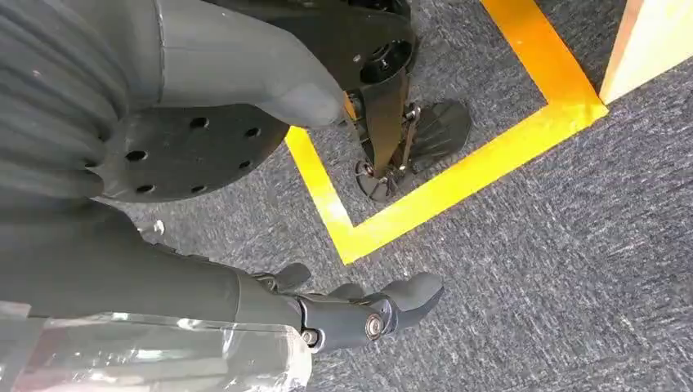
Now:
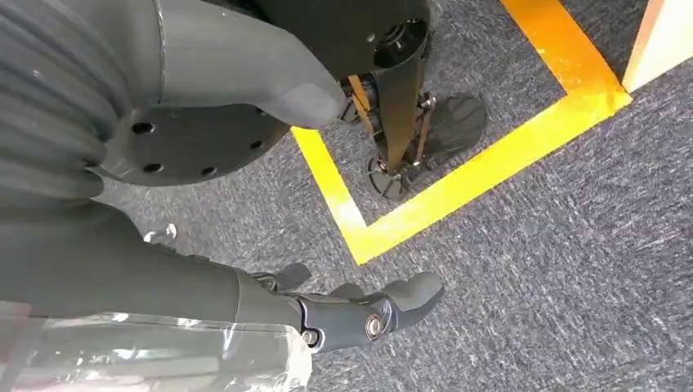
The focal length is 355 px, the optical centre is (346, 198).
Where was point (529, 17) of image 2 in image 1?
[514, 27]
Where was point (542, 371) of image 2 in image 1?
[518, 369]
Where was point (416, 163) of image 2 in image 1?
[402, 167]
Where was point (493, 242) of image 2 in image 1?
[475, 244]
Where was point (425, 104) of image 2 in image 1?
[410, 114]
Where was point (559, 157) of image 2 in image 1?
[539, 164]
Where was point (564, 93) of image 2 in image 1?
[545, 102]
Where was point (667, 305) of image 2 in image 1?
[635, 308]
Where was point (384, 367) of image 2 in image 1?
[369, 364]
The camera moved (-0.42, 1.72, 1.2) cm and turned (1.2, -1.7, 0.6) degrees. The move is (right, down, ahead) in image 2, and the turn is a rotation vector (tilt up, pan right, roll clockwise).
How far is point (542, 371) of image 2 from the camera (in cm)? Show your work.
In image 1: (518, 369)
Lens distortion: small
With the camera's turn undone = (518, 369) rotated by (-1.2, 1.7, -0.6) degrees = (535, 379)
Shift in y = 379 − 371 = 8 px, too small to triangulate
Depth ≈ 53.3 cm
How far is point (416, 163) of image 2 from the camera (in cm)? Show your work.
In image 1: (402, 167)
Lens distortion: small
With the camera's turn undone = (402, 167) rotated by (-1.2, 1.7, -0.6) degrees = (412, 174)
Shift in y = 174 − 163 = 11 px
Pixels from centre = 174 − 198 = -24 px
Depth = (focal length × move down − pixels from centre × move ahead) / shift = (355 × 1.72 − (-24) × 1.2) / 11 = (610.6 − (-28.8)) / 11 = 639.4 / 11 = 58.1 cm
